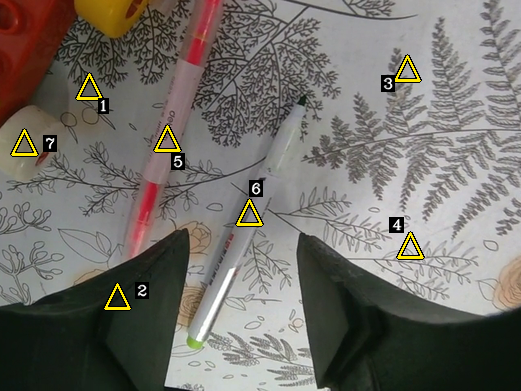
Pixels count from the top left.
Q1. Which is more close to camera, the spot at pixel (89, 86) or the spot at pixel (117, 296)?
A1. The spot at pixel (117, 296).

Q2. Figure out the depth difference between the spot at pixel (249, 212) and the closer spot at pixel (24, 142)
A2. 3 centimetres.

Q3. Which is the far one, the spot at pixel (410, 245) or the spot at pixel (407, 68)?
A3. The spot at pixel (410, 245).

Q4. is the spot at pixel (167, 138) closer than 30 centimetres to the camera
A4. Yes.

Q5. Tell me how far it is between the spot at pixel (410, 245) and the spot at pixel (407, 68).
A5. 8 centimetres.

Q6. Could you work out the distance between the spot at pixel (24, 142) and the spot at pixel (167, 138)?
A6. 5 centimetres.

